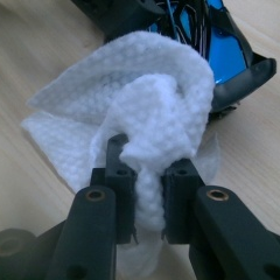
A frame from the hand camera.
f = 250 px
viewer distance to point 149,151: 3 in
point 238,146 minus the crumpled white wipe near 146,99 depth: 2 in
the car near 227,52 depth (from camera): 4 in
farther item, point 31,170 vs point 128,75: Point 31,170
